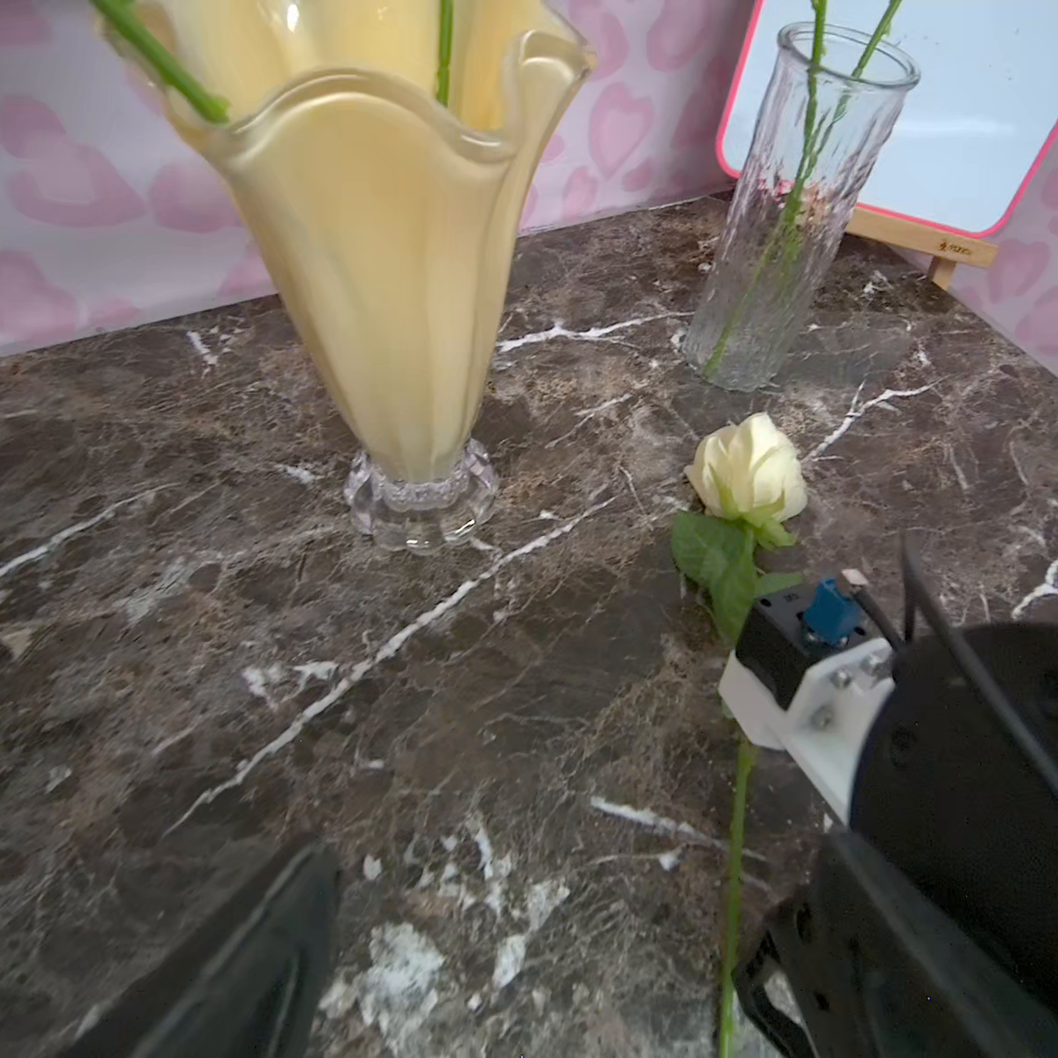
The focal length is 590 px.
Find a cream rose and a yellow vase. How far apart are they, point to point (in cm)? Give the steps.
Cream rose: pixel (746, 472), depth ≈ 34.5 cm
Yellow vase: pixel (381, 185), depth ≈ 17.4 cm
Difference in the image plane ≈ 16.9 cm
Depth difference = 34.5 - 17.4 = 17.1 cm
Distance = sqrt(difference in the image plane^2 + depth difference^2) = sqrt(16.9^2 + 17.1^2) = 24.0 cm
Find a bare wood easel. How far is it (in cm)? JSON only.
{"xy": [951, 251], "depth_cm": 54.7}
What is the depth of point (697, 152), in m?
0.607
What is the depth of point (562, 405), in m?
0.426
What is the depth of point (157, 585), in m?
0.317
